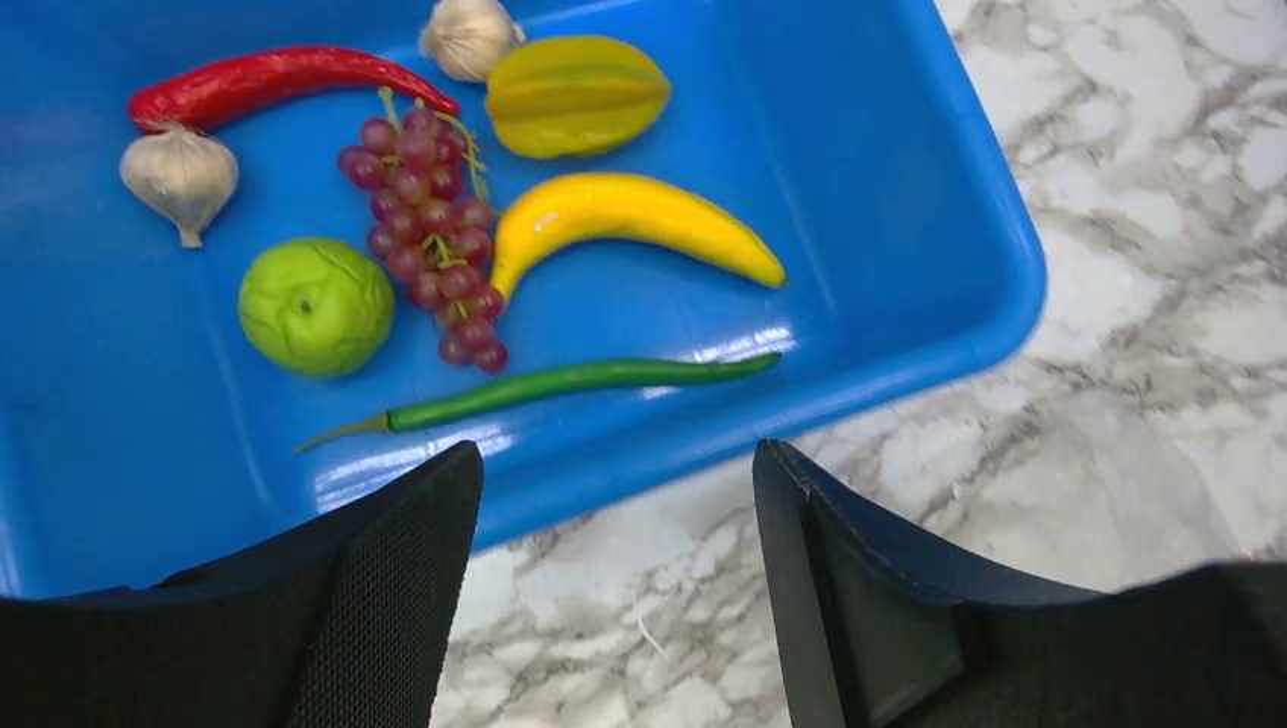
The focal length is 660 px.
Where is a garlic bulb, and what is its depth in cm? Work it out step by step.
Position in the image: (176, 166)
Edge pixels: (152, 207), (220, 144)
Size in the image = sqrt((220 - 152)^2 + (207 - 144)^2) = 93 px
Actual size ≈ 4.4 cm
Distance = focal length * actual size / size in the image = 660 * 4.4 / 93 = 31.2 cm
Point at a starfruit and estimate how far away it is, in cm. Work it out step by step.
Position in the image: (578, 87)
Edge pixels: (485, 102), (670, 89)
Size in the image = sqrt((670 - 485)^2 + (102 - 89)^2) = 185 px
Actual size ≈ 9.8 cm
Distance = focal length * actual size / size in the image = 660 * 9.8 / 185 = 35.0 cm
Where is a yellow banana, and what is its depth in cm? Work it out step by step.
Position in the image: (588, 205)
Edge pixels: (494, 238), (748, 226)
Size in the image = sqrt((748 - 494)^2 + (238 - 226)^2) = 254 px
Actual size ≈ 13.2 cm
Distance = focal length * actual size / size in the image = 660 * 13.2 / 254 = 34.3 cm
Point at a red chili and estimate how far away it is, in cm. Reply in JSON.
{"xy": [234, 87], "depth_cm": 33.3}
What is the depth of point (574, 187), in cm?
33.8
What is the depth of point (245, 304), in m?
0.282
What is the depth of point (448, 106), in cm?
36.4
